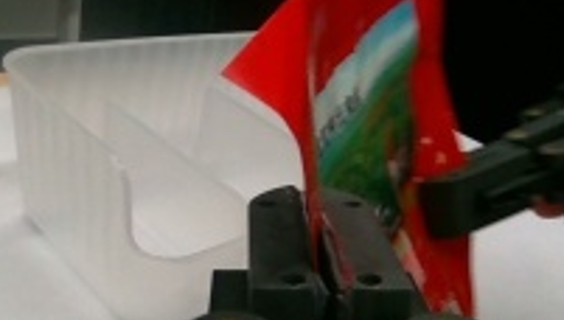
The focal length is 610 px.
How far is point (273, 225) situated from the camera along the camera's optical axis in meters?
0.099

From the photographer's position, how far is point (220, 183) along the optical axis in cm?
29.7

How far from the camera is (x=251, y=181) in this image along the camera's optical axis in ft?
1.282

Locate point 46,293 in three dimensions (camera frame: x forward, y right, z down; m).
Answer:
(0.290, -0.117, 0.066)

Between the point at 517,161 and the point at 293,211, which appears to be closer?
the point at 293,211

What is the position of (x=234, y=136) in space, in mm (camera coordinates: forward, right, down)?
(396, -31, -15)

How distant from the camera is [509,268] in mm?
416

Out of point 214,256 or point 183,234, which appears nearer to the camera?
point 214,256

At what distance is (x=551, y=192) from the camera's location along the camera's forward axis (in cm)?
21.8

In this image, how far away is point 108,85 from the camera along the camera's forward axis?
1.177 feet

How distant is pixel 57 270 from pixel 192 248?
0.071 metres

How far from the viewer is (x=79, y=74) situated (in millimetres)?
341

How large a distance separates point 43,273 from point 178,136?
0.145 metres

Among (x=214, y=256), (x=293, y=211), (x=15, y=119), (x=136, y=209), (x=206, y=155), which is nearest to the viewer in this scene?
(x=293, y=211)

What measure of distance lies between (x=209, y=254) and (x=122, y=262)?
3.8 cm

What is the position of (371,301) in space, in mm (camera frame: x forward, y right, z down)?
(76, 11, 18)

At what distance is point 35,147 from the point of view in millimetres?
297

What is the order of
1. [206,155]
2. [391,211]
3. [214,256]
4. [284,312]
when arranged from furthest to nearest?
[206,155]
[214,256]
[391,211]
[284,312]

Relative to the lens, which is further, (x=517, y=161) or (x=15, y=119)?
(x=15, y=119)

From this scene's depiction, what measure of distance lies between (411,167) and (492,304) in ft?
0.675

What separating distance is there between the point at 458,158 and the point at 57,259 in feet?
0.693

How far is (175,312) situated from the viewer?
27.9 cm

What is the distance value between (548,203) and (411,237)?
0.069 m
